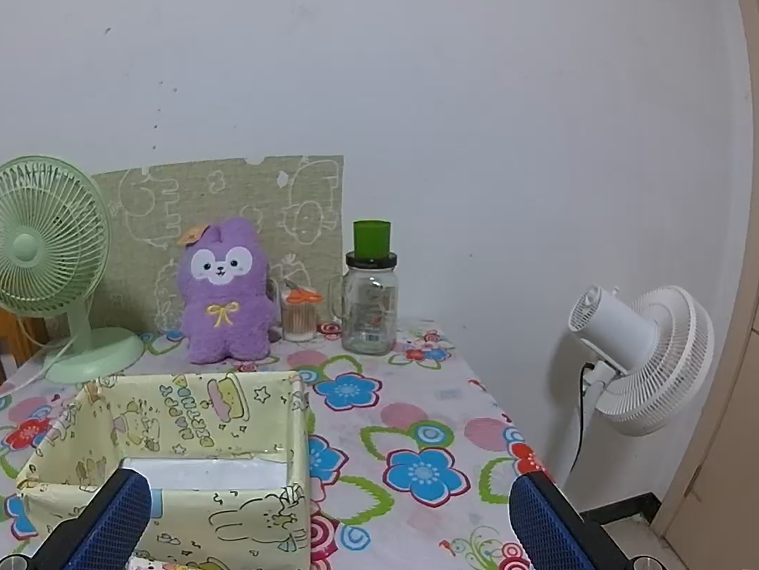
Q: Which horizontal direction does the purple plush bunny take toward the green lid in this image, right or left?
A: right
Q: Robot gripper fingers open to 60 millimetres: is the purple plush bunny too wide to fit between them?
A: Yes.
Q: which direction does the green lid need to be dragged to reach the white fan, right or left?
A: right
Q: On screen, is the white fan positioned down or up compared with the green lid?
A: down
